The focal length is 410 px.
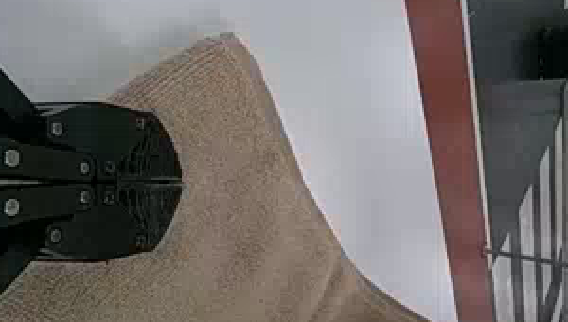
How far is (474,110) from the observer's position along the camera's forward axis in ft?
9.536

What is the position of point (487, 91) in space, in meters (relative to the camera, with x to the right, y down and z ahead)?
(1.592, -0.543, 3.106)

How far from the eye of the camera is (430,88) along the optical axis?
232.3cm

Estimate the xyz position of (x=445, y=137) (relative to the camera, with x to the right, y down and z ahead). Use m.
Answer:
(1.027, -0.151, 2.534)

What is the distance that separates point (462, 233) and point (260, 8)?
2971mm

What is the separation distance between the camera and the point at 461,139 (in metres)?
2.724

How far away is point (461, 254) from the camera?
2.869m

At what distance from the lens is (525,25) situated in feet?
12.714

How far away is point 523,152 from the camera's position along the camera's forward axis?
4088 millimetres

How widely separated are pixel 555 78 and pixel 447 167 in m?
3.817

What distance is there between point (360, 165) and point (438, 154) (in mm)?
2271

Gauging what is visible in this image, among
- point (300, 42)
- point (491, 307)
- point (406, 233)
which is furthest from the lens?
point (491, 307)

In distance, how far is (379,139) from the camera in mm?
390

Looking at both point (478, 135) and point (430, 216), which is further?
point (478, 135)

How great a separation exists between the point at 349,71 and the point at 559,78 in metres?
6.404

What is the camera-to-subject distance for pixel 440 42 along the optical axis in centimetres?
239.6

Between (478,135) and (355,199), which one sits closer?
(355,199)

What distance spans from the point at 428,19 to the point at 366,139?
2.168m

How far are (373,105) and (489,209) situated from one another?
338.9 centimetres

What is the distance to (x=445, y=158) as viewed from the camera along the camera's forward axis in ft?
8.372

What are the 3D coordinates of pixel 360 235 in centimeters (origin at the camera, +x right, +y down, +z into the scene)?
(7.2, 7.0, 37.8)

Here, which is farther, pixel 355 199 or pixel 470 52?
pixel 470 52

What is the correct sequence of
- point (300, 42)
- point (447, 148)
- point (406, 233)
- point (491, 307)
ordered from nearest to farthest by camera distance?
point (300, 42), point (406, 233), point (447, 148), point (491, 307)
